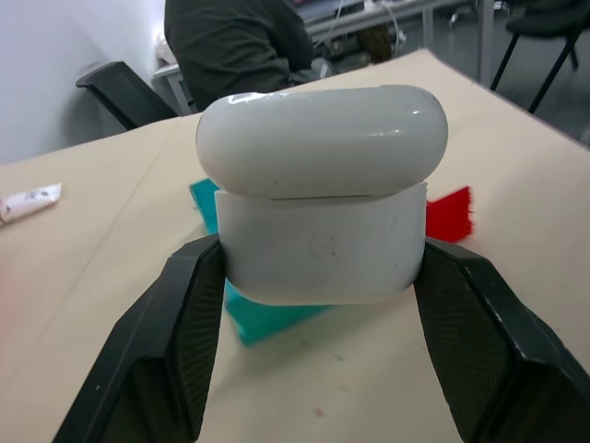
Query: How much more distant from the viewpoint is the spot at (x=279, y=84) than the spot at (x=342, y=293)? Use cm. Return JSON.
Result: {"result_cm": 90.1}
Query: Which is at less depth: the spot at (x=461, y=255) or the spot at (x=35, y=217)? Return JSON.
Result: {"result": "spot at (x=461, y=255)"}
Query: What's the as-the-crow-flies distance from the spot at (x=461, y=255) to the spot at (x=342, y=293)? Use cm. Return JSON.
Result: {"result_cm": 2.8}
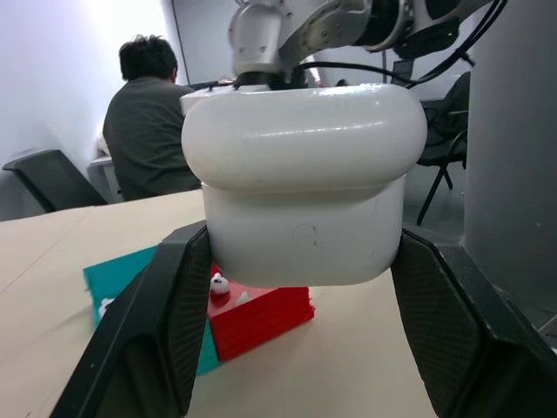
Query: How much more distant from the viewpoint is the spot at (x=245, y=76) than the spot at (x=365, y=162)? Use cm. Return JSON.
Result: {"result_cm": 22.3}
Query: What's the as-the-crow-flies distance from the spot at (x=435, y=404) to the spot at (x=347, y=113)? Use cm. Return JSON.
Result: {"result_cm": 6.4}
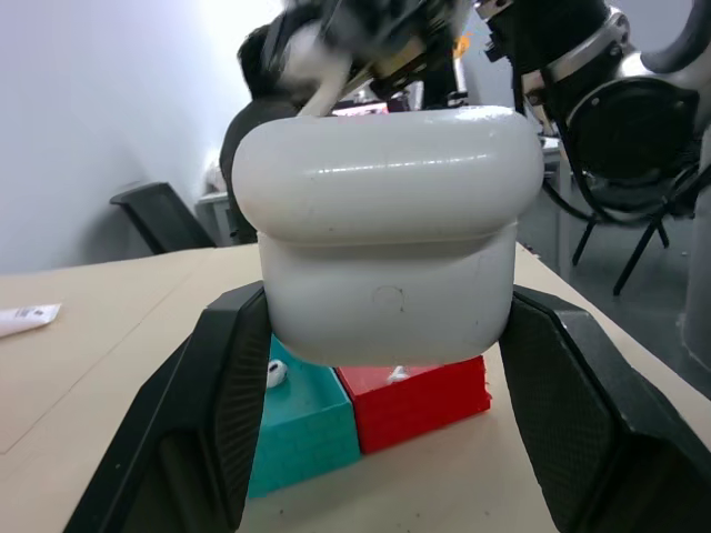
Query: How much more distant from the viewpoint is the spot at (x=428, y=386) than the spot at (x=259, y=156)? Use cm. Return JSON.
Result: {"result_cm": 16.6}
Query: What's the as-the-crow-flies distance from the spot at (x=259, y=156) to the spot at (x=428, y=386)? Use cm. Return JSON.
Result: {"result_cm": 19.7}
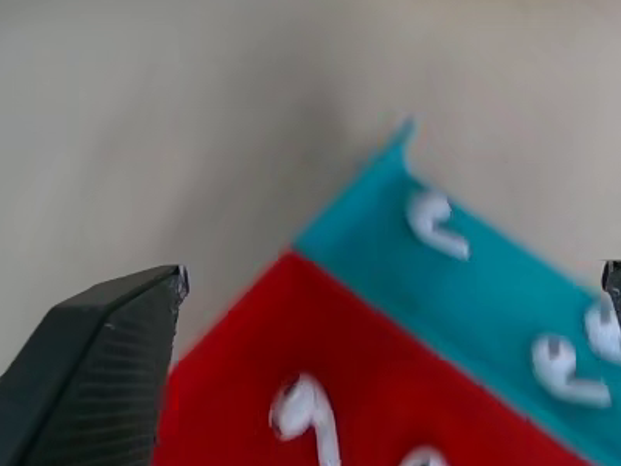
Query: What's the as-the-crow-flies distance from the spot at (x=142, y=423) to the spot at (x=573, y=379)? Use cm. Return JSON.
Result: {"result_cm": 17.4}
